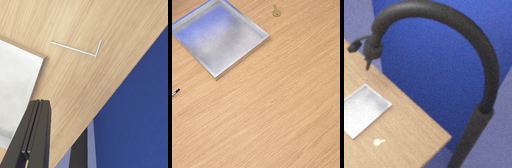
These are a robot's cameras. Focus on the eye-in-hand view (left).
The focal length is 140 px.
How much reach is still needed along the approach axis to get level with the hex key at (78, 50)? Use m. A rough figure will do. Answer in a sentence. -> Depth-wise, along the approach, the hex key at (78, 50) lies in front of the fingers by 0.10 meters.
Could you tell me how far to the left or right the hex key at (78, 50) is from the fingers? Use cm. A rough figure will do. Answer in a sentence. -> The arm's lateral step to align the jaws with the hex key at (78, 50) is 3 centimeters to the right.
